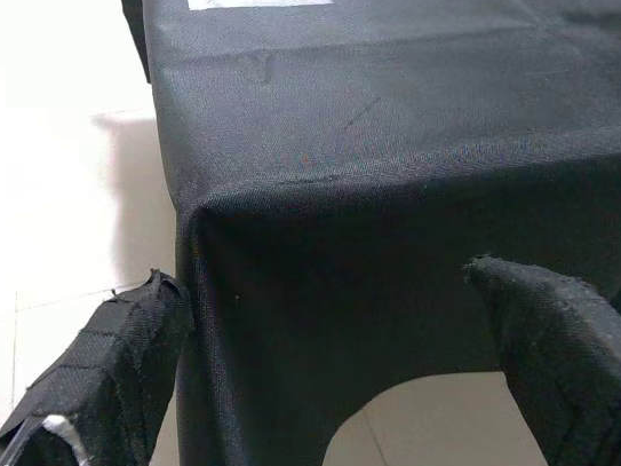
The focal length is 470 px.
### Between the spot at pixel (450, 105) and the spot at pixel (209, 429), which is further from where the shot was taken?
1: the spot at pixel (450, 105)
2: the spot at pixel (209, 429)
1

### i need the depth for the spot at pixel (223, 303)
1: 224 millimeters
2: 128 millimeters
2

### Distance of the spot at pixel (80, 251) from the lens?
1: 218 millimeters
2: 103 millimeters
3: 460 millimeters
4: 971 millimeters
4

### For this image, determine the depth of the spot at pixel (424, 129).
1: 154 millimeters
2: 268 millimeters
1

